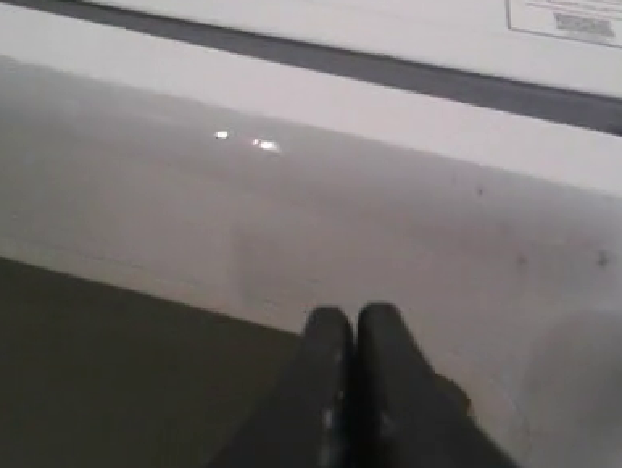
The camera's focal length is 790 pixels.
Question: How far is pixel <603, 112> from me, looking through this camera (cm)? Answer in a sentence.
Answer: The z-distance from the camera to pixel <603, 112> is 18.3 centimeters.

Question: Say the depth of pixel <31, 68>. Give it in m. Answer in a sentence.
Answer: From where the picture was taken, pixel <31, 68> is about 0.158 meters away.

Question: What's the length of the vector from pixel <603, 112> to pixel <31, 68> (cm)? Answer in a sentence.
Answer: The estimated distance from pixel <31, 68> to pixel <603, 112> is 12.7 centimeters.

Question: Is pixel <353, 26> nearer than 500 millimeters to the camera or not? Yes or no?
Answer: yes

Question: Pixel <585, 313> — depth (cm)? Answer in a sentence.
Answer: The depth of pixel <585, 313> is 15.2 centimeters.

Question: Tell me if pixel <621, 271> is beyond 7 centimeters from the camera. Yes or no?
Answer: yes

